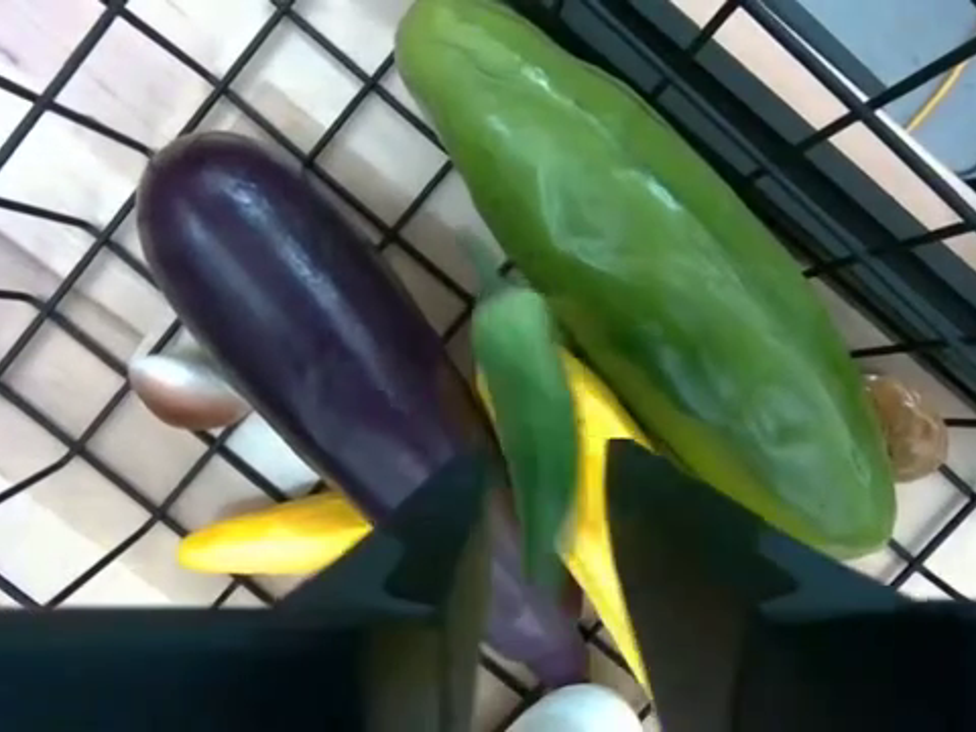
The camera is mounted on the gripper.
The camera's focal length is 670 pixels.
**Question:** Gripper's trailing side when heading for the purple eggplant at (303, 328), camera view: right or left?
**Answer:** Right.

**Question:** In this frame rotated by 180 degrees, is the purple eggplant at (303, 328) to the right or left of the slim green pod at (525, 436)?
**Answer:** Right.

